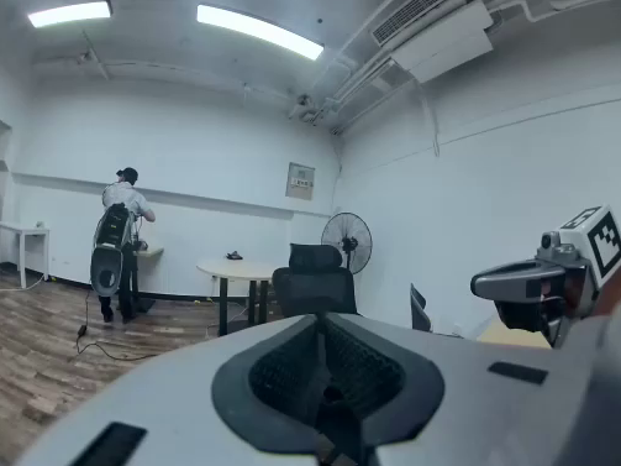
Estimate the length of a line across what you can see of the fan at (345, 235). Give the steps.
Actual span: about 69.8 cm
Opposite edges: (330, 220), (369, 258)
Span in pixels = sqrt((369 - 330)^2 + (258 - 220)^2) = 54 px
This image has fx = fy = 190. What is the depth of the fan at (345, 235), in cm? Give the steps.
Depth = focal length * actual span / span in pixels = 190 * 69.8 / 54 = 245.6 cm
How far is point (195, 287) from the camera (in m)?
2.254
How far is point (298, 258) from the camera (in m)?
1.004
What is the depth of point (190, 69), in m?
1.757
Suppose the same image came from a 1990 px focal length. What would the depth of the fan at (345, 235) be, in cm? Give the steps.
Depth = focal length * actual span / span in pixels = 1990 * 69.8 / 54 = 2572.3 cm
